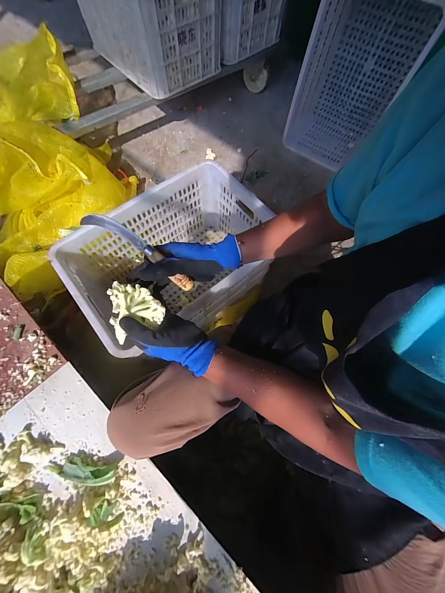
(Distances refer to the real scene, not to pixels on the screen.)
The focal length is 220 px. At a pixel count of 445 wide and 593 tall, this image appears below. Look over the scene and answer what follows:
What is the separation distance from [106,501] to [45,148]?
102.9 centimetres

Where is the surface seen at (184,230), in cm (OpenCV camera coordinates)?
(-14.9, -25.8, 85.9)

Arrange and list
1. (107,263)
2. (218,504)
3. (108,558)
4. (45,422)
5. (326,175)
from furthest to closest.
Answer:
(326,175), (107,263), (218,504), (45,422), (108,558)

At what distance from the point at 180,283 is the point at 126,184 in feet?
2.512

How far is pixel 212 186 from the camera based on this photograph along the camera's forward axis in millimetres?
731

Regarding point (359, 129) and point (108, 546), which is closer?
point (108, 546)

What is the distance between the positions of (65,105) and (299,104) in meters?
0.952

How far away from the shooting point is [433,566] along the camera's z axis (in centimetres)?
26.3

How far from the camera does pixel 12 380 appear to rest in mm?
387

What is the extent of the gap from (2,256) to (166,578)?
3.267ft

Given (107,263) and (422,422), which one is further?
(107,263)

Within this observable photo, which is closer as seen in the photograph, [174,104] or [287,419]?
[287,419]

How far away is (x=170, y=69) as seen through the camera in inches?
31.79

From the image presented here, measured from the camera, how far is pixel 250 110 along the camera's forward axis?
115.5 cm

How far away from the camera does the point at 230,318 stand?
775 millimetres

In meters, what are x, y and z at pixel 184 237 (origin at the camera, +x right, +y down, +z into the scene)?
(-0.152, -0.237, 0.887)

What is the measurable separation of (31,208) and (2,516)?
88.0cm

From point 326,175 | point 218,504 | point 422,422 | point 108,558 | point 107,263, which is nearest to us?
point 422,422

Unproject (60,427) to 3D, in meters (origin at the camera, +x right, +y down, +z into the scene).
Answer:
(-0.265, 0.215, 0.361)

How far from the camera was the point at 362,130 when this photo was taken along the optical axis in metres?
1.050

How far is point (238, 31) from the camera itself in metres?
0.834

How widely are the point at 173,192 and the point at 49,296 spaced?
1.718 feet

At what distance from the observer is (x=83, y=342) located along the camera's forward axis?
2.338 ft
